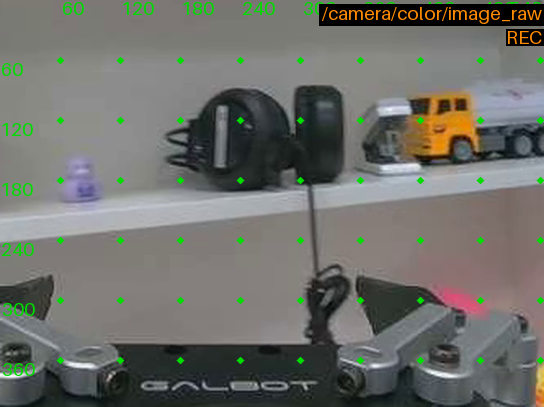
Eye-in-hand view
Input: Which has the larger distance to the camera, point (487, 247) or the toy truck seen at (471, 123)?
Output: point (487, 247)
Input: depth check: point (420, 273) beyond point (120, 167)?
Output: yes
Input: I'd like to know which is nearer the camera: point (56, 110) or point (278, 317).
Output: point (56, 110)
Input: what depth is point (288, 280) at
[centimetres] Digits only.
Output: 85.7
